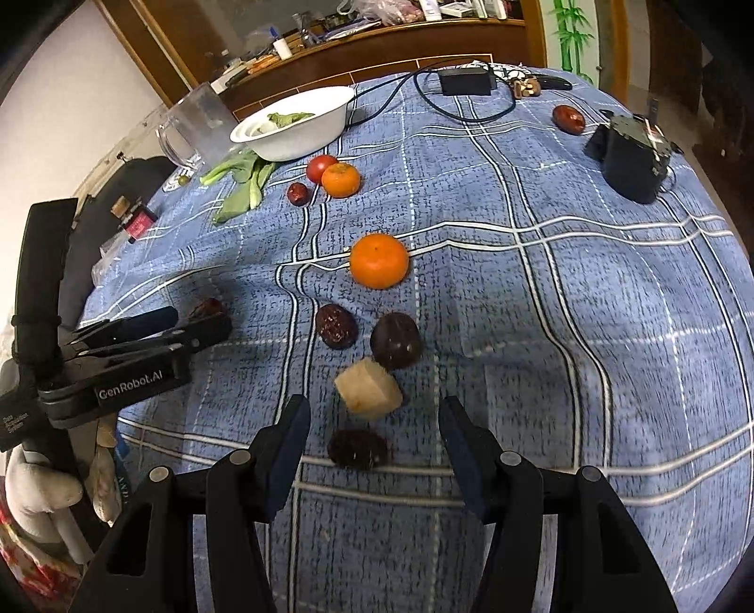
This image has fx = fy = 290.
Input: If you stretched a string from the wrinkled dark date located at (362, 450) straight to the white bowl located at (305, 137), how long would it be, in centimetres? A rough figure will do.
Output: Looks like 29 cm.
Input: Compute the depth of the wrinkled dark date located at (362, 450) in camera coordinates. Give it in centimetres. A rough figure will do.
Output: I'd estimate 12 cm.
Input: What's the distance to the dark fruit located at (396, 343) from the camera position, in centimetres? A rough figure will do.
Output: Its depth is about 13 cm.
